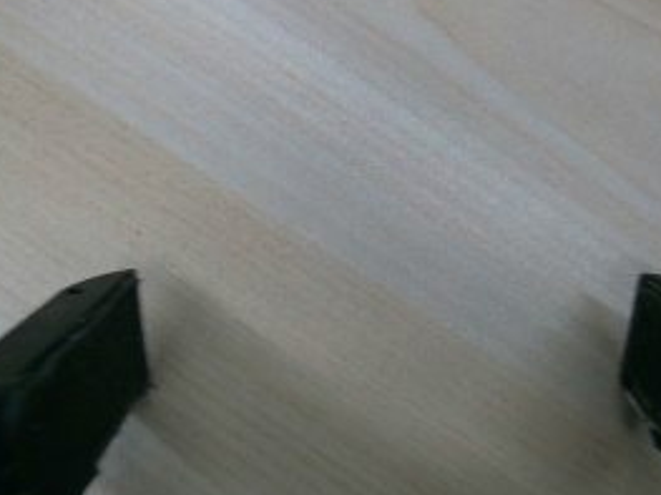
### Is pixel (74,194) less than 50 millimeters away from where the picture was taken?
No.

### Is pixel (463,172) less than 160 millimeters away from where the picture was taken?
Yes.

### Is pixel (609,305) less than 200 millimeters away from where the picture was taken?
Yes.

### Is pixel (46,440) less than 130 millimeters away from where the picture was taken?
Yes.

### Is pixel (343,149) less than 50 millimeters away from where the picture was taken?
No.

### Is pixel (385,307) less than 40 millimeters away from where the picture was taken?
No.

